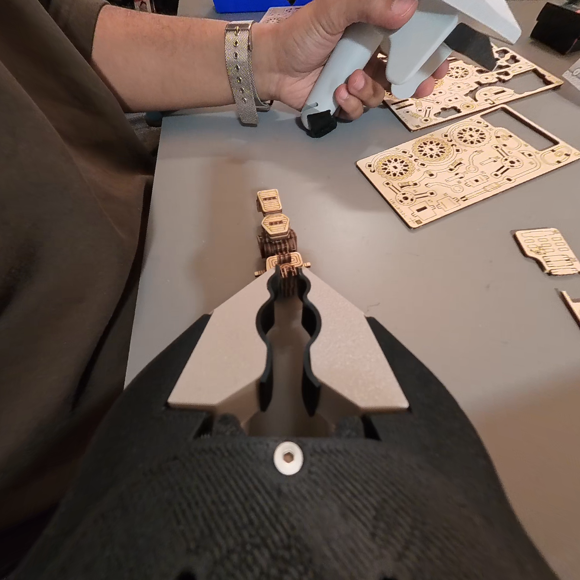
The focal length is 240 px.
Operator: The point at (92, 399) — depth? (Unit: m) Tell me briefly.
Robot: The point at (92, 399) lies at roughly 0.167 metres from the camera.
Operator: What depth would a depth sensor at the camera report for the point at (406, 61)? (Unit: m) Tell me briefly.
Robot: The point at (406, 61) sits 0.183 metres from the camera.
Operator: Need to know if the point at (526, 200) is further from the camera than the point at (459, 1). Yes or no?
Robot: Yes
